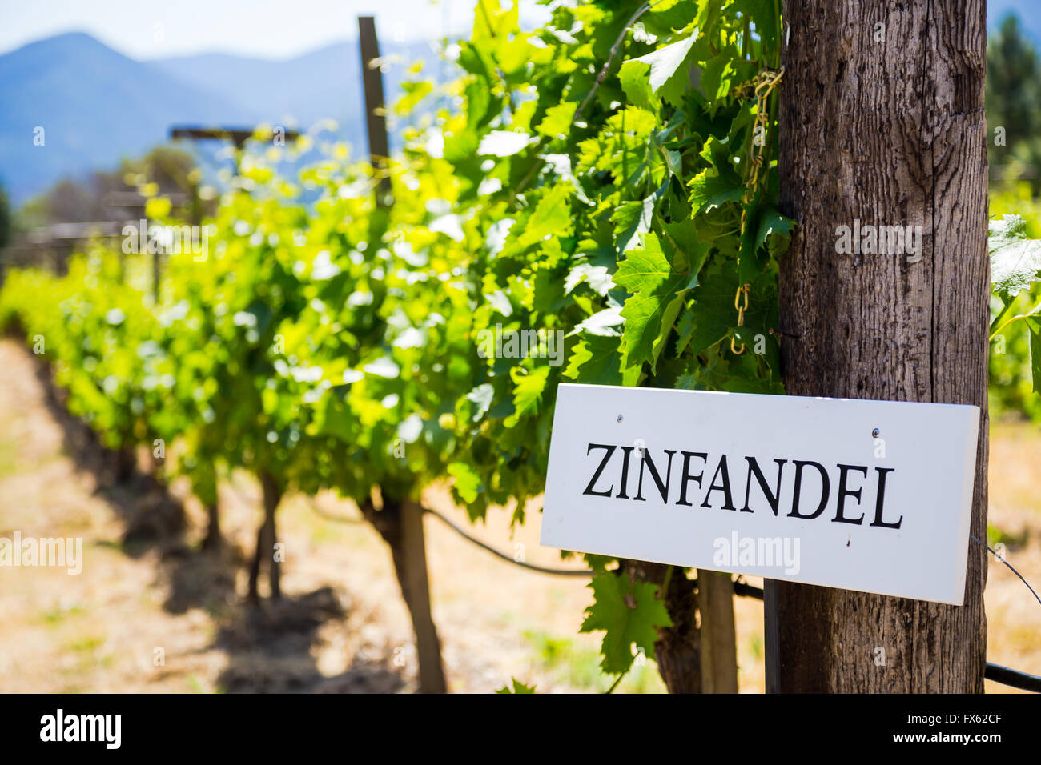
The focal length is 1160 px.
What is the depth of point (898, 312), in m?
1.119
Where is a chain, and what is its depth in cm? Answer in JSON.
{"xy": [755, 165], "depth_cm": 117.0}
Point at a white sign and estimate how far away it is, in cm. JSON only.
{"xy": [766, 487], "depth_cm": 109.5}
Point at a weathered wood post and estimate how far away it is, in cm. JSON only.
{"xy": [399, 510], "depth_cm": 266.7}
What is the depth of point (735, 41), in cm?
119.5
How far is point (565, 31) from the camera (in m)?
1.414
